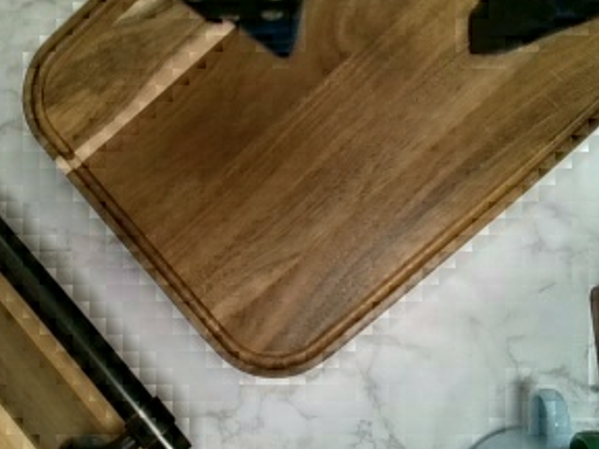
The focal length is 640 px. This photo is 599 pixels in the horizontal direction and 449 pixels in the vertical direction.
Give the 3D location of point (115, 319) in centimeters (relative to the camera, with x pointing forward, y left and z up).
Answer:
(46.9, 13.6, -7.0)

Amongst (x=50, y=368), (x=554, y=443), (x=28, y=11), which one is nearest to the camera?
(x=554, y=443)

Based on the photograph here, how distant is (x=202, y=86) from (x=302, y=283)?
16.1 cm

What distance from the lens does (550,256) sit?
46.2 cm

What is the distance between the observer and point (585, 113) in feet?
1.49

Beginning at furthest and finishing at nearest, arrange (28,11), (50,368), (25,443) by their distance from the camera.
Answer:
(28,11) → (50,368) → (25,443)

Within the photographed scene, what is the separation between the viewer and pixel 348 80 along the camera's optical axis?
46.0 centimetres

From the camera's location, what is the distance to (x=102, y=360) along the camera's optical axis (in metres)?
0.38

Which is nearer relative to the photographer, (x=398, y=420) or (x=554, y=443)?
(x=554, y=443)

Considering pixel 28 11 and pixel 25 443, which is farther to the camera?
pixel 28 11

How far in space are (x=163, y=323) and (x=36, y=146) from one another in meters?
0.17

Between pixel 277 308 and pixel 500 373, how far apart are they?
160 millimetres

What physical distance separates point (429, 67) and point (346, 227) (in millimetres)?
128

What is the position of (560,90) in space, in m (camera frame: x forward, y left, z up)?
(0.455, -0.179, 0.093)

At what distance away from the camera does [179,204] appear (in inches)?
18.03

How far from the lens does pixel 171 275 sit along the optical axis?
18.00 inches

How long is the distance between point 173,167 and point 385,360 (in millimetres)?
205

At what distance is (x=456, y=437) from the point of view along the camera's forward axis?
457 millimetres

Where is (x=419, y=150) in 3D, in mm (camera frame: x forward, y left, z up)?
(455, -83, 52)

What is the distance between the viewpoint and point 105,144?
46.4 centimetres

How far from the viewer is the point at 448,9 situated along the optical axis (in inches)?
18.20

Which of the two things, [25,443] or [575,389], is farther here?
[575,389]

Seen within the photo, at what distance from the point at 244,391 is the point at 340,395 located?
2.69 inches
